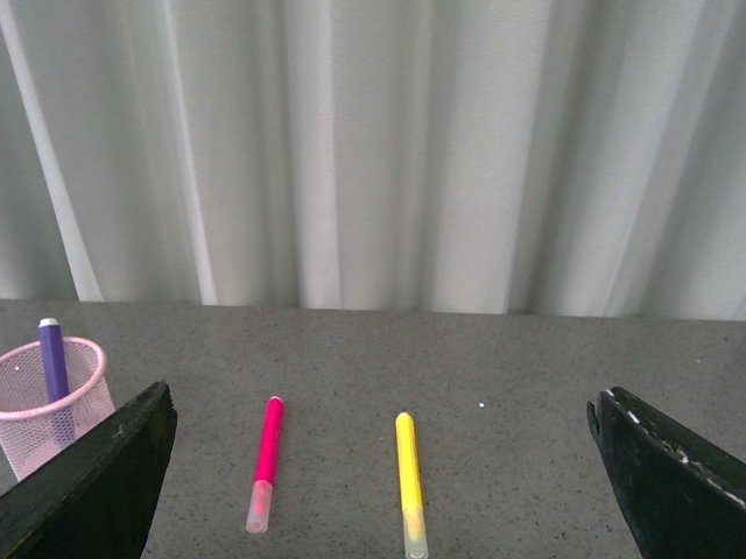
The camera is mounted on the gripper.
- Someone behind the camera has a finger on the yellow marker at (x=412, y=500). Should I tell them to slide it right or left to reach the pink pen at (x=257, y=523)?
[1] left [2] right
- 1
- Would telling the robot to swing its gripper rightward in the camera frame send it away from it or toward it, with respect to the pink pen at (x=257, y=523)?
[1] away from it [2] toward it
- 1
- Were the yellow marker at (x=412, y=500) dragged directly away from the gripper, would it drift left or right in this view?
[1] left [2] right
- 2
